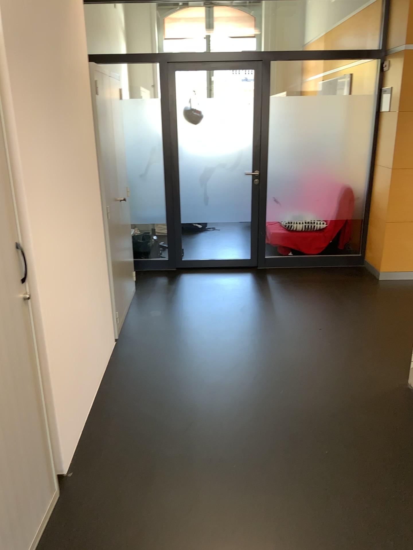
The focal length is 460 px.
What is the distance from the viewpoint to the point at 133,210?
4.78 m

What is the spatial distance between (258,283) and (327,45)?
2.55m

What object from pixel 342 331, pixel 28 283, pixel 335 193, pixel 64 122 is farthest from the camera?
pixel 335 193

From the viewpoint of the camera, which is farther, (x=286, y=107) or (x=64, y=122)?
(x=286, y=107)

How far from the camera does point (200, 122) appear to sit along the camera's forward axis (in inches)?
180

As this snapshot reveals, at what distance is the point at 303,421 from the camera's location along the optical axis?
8.09ft

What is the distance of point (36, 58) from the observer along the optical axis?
1.87m

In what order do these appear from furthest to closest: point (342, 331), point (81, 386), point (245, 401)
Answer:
point (342, 331) → point (245, 401) → point (81, 386)

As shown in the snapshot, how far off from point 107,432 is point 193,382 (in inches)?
25.3

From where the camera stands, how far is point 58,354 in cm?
208

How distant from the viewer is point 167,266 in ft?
15.8

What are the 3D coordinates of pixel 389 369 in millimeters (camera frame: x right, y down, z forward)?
(1177, 645, 2939)

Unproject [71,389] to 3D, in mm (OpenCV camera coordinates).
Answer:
(-669, 597, 2279)

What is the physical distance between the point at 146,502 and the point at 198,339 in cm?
153

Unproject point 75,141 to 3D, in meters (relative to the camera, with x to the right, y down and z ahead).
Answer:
(-0.70, -0.68, 2.47)

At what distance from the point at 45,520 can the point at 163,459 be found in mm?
572

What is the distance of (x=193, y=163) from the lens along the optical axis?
470 centimetres

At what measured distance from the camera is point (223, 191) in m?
4.79

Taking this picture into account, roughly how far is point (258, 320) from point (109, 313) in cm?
119

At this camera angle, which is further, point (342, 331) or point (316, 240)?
point (316, 240)

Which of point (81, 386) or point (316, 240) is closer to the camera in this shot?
point (81, 386)

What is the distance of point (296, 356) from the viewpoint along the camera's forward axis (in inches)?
123

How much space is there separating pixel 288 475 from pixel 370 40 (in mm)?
3981
